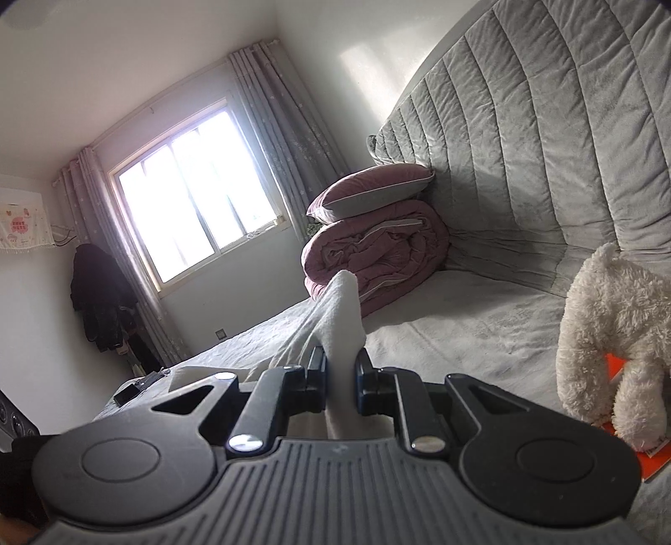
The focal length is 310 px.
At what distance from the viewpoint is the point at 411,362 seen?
591mm

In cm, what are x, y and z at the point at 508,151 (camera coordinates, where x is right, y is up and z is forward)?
(37.5, 28.3, 57.6)

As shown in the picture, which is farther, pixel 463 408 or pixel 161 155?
pixel 161 155

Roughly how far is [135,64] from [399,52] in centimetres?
204.3

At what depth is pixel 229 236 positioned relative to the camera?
2632 mm

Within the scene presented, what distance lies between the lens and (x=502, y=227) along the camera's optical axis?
2.236ft

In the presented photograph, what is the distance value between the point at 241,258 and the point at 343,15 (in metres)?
1.98

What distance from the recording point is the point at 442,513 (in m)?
0.04

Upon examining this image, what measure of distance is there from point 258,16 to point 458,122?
2190mm

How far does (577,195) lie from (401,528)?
22.92 inches

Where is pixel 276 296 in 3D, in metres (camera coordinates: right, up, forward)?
(-0.511, -0.137, 2.565)

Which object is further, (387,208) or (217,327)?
(217,327)

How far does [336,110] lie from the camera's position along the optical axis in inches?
77.80

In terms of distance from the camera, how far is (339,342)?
0.429 ft

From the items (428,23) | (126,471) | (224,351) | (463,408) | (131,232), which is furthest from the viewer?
(131,232)

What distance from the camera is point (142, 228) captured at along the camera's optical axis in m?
2.50

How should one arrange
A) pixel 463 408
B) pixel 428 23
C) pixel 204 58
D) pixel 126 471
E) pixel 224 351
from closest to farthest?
pixel 126 471 < pixel 463 408 < pixel 428 23 < pixel 224 351 < pixel 204 58

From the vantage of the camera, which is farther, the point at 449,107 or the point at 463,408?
the point at 449,107

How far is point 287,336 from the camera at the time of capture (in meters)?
1.17

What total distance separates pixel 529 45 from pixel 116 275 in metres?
2.92

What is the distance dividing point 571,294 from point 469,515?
373mm

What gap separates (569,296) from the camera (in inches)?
12.10

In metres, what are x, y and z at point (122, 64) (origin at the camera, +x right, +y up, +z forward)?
(-1.583, 1.584, 1.461)
